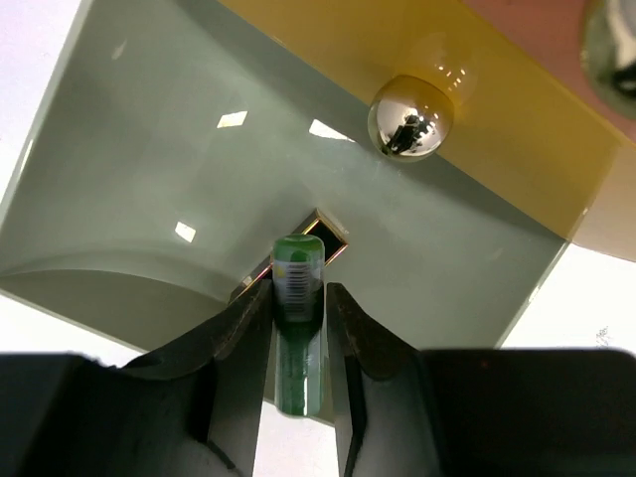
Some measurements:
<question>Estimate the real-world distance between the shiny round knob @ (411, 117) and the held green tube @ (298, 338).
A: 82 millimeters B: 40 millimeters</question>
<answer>A: 82 millimeters</answer>
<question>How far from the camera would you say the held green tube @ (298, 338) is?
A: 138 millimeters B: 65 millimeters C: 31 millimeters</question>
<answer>A: 138 millimeters</answer>
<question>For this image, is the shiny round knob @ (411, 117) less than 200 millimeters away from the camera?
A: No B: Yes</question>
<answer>B: Yes</answer>
